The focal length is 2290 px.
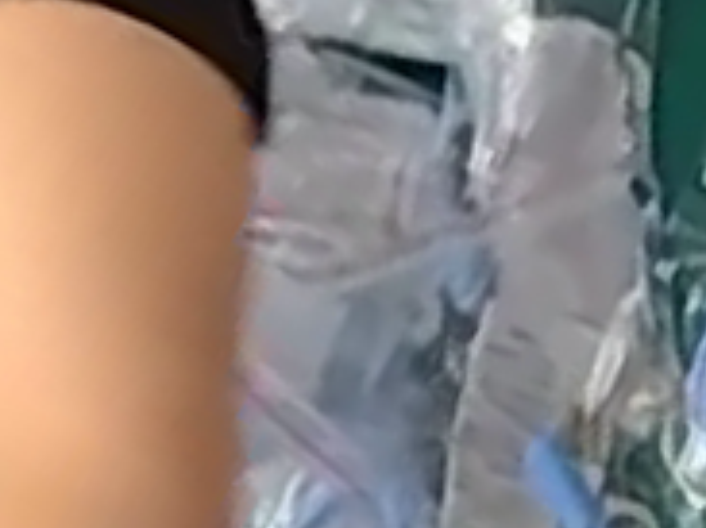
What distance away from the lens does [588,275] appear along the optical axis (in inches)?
21.45

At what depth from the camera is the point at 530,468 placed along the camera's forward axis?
1.749 feet

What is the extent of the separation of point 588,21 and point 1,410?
305 mm

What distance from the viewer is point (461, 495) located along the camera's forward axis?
525 millimetres

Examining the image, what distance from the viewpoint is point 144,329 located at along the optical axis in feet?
0.962

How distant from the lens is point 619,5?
557mm

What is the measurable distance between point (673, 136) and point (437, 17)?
6.4 centimetres

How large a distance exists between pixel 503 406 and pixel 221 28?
213mm

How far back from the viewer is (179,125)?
31.9 cm

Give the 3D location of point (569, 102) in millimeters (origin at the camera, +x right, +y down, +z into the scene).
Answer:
(52, -39, 551)

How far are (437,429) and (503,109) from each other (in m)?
0.078

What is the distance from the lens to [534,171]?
1.778 feet

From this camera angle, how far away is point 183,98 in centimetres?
32.2

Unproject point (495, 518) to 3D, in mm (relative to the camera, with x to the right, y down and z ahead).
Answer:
(33, 58, 528)

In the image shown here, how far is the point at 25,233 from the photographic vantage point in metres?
0.297

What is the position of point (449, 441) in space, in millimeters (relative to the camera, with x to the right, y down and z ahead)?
(22, 40, 525)
